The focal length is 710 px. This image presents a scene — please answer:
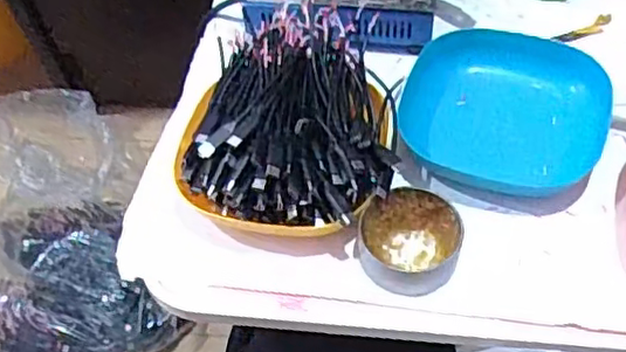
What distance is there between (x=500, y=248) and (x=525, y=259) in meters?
0.017

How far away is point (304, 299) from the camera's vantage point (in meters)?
0.439

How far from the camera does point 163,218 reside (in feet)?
1.579

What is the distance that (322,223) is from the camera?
0.447m

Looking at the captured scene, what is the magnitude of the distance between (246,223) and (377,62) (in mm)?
184

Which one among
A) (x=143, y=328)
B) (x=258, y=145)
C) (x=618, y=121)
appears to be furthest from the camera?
(x=143, y=328)

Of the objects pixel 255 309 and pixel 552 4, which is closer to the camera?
pixel 255 309

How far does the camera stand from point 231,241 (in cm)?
46.8

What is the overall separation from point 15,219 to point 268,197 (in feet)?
2.332

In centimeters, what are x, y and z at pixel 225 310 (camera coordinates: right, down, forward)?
(-5.4, 8.3, 43.6)

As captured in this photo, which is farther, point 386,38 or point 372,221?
point 386,38

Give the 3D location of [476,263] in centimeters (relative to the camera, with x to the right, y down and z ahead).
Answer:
(10.3, 5.5, 44.6)

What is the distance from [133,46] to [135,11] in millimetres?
65

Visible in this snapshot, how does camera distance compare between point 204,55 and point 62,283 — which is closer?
point 204,55

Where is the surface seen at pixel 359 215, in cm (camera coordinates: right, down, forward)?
(2.9, 2.5, 44.0)

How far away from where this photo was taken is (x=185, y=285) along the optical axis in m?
0.447

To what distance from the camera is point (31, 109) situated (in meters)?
0.957

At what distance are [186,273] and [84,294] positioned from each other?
55.8cm

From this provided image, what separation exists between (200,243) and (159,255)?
0.027m

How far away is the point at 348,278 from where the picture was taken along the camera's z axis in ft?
1.462

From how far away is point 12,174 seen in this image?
0.852 m

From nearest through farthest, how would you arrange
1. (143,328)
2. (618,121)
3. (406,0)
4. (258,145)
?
(258,145) < (618,121) < (406,0) < (143,328)

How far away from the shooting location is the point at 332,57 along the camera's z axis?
501 millimetres
